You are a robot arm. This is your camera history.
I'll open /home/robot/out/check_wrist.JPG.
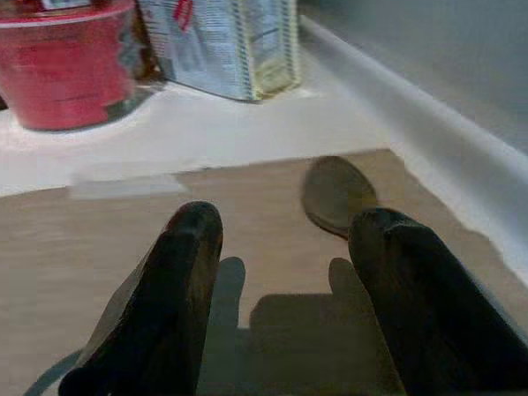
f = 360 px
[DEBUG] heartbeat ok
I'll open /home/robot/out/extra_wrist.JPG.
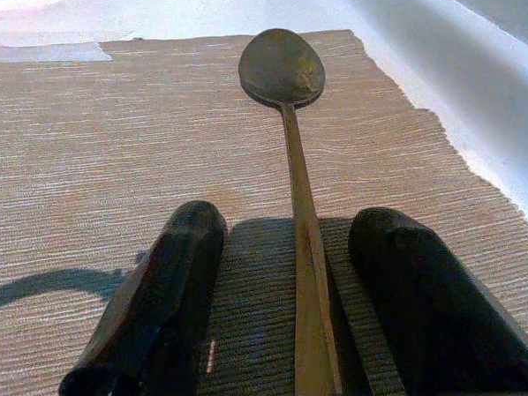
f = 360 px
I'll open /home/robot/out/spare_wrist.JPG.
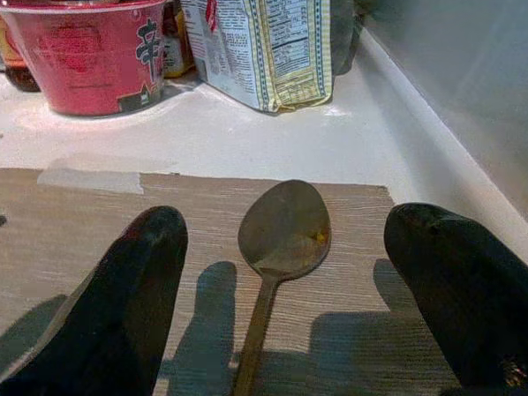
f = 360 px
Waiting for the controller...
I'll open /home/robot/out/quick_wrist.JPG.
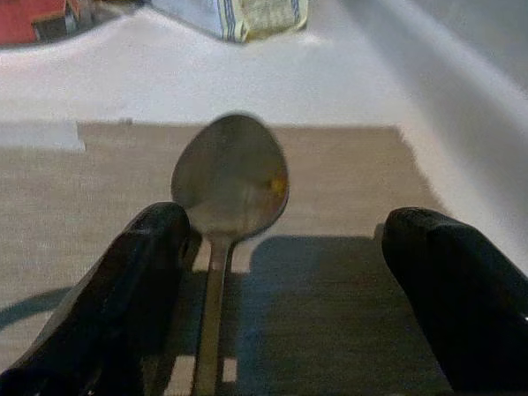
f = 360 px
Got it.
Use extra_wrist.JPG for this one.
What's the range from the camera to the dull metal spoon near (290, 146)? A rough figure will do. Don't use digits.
fourteen centimetres

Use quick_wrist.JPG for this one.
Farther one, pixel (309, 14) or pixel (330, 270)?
pixel (309, 14)

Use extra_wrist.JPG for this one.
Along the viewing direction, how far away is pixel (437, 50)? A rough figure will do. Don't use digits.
seventeen centimetres

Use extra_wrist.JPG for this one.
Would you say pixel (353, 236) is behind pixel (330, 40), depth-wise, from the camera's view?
no

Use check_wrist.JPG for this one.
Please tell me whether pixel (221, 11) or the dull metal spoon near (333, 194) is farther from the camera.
pixel (221, 11)

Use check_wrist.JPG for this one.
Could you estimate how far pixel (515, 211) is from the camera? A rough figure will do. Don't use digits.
seventeen centimetres

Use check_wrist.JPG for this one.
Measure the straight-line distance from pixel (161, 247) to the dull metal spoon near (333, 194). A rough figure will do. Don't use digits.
fourteen centimetres

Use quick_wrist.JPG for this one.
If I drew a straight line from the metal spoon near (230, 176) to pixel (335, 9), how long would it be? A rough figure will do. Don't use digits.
twenty-two centimetres

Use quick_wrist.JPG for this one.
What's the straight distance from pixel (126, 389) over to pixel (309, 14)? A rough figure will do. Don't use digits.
thirty centimetres

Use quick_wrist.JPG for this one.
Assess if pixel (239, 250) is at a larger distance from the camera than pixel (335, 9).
no

